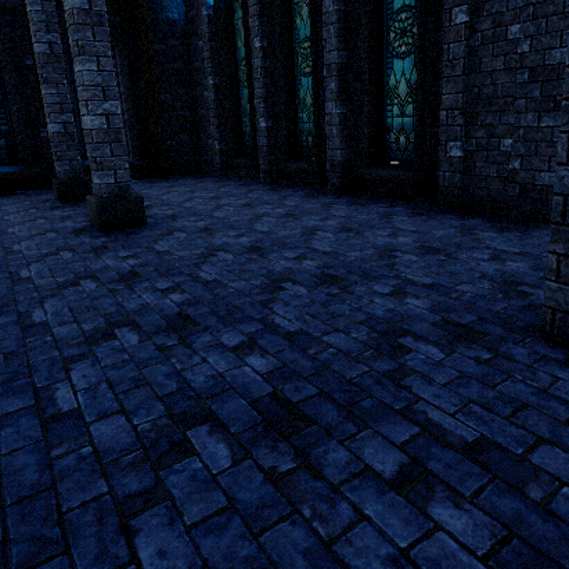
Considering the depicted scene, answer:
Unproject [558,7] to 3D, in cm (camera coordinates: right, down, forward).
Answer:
(341, -344, 501)

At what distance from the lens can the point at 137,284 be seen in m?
4.51

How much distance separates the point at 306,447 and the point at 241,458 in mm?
301

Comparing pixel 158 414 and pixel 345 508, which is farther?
pixel 158 414

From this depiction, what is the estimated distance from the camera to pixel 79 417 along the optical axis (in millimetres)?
2508

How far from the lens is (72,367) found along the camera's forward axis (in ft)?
9.92

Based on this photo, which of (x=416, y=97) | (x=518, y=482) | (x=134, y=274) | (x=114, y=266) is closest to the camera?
(x=518, y=482)

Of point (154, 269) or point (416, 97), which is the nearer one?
point (154, 269)

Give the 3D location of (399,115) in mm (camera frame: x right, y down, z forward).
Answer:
(2208, -3242, 8075)

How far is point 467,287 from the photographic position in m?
3.89

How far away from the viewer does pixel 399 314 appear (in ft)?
11.3

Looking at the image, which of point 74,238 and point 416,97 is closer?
point 74,238

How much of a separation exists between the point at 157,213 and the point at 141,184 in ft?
17.5

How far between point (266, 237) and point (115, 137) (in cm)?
289

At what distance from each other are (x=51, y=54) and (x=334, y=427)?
34.0 feet

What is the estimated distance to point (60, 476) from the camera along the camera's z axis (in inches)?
82.9

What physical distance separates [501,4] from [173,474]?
677cm

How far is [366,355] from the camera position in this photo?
114 inches

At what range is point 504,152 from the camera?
6093 millimetres

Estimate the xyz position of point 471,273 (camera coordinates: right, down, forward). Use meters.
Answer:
(1.82, -0.12, 4.22)

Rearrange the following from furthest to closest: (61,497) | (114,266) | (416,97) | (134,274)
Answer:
(416,97), (114,266), (134,274), (61,497)

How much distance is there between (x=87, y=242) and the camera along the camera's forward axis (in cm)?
634

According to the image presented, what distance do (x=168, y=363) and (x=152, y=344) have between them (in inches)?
13.5
